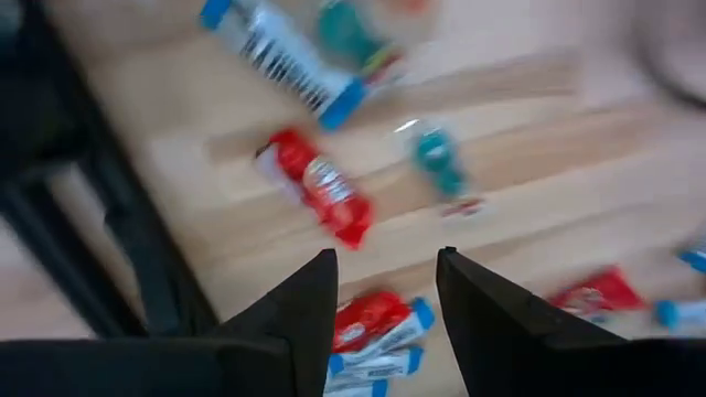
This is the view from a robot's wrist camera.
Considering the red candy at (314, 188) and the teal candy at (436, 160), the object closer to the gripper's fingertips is the red candy.
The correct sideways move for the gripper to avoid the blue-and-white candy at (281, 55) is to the right.
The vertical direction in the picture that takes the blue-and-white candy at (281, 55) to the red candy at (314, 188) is down.
